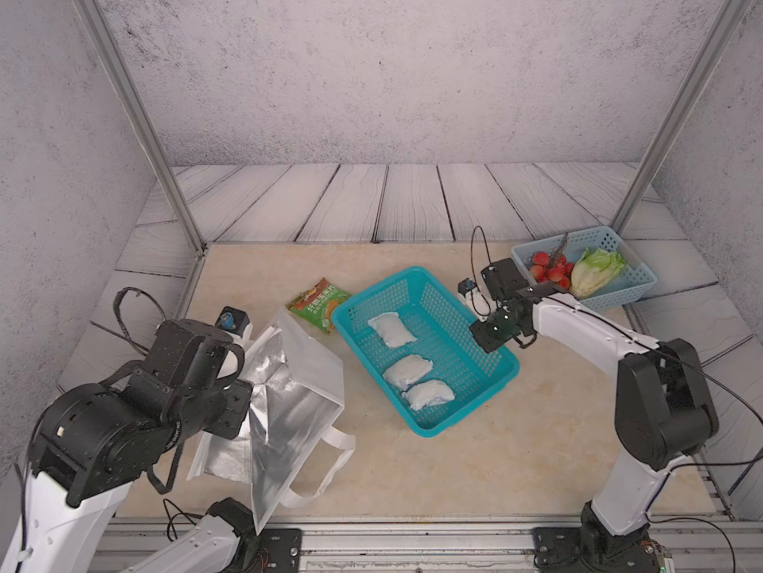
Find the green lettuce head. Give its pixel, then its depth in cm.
(596, 268), 108.6 cm
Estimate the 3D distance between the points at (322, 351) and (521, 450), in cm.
44.3
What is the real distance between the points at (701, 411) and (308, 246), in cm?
98.5
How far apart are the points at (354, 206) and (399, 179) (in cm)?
14.6
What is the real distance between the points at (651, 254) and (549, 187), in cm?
30.5
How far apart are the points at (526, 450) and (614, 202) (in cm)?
71.5
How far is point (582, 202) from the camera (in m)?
1.17
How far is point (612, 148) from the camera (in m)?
1.05
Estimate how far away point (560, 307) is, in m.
0.64
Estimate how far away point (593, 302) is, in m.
1.03
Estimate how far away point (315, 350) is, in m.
0.87
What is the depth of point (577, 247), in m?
1.18
